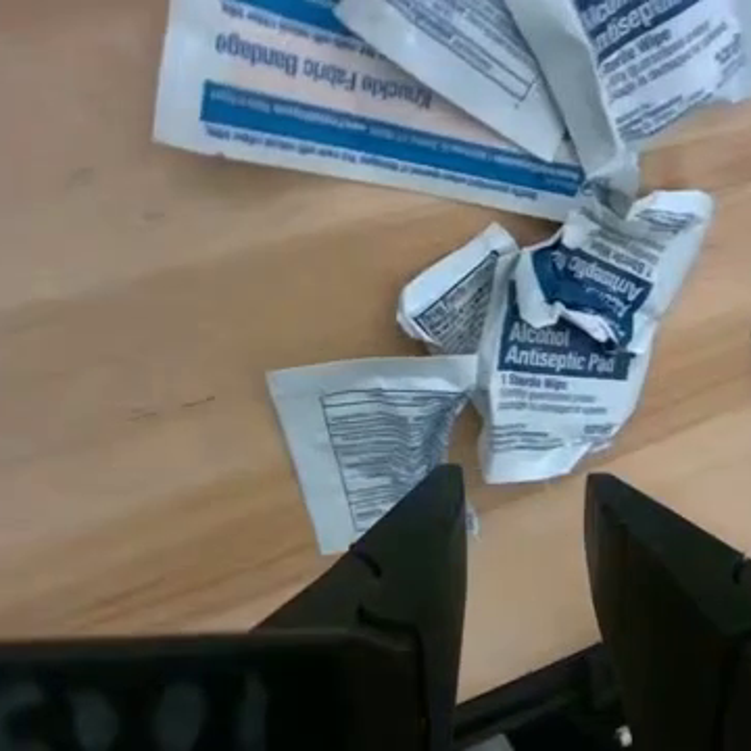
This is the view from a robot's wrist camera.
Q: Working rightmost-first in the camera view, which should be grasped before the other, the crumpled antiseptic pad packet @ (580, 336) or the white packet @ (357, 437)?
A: the crumpled antiseptic pad packet
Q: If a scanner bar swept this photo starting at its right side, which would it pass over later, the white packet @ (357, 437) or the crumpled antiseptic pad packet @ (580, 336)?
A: the white packet
